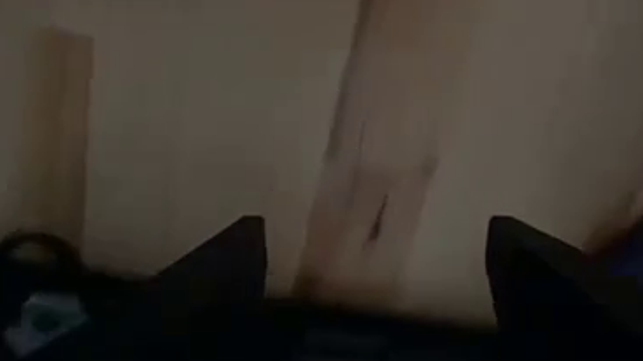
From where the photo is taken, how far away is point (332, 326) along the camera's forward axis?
0.255m

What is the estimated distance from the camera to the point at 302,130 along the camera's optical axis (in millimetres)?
228

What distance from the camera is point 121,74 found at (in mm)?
214

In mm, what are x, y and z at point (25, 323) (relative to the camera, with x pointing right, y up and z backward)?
(-121, -58, -237)

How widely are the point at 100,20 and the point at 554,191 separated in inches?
7.78

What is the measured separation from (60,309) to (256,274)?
17.3 cm

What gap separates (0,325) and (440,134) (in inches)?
7.75

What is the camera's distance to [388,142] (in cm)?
23.2

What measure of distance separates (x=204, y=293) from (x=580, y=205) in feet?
0.720

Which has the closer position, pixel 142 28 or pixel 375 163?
pixel 142 28

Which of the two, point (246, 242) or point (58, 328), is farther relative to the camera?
point (58, 328)

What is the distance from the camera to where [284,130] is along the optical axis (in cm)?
22.7

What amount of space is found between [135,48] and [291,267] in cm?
11.3

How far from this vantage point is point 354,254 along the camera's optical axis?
0.254 meters

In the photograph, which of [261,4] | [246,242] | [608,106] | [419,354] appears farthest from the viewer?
[419,354]

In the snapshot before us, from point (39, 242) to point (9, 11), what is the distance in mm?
96

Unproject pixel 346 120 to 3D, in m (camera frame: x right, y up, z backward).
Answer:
(0.010, 0.024, -0.227)

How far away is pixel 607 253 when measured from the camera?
26.1 centimetres

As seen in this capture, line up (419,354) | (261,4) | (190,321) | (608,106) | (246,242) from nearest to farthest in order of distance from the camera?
1. (190,321)
2. (246,242)
3. (261,4)
4. (608,106)
5. (419,354)

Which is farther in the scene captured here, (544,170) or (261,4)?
(544,170)

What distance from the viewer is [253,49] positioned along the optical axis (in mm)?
213

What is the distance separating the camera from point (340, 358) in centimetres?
25.4

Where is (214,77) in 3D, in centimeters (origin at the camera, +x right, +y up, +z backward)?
(-4.1, 3.9, -21.6)
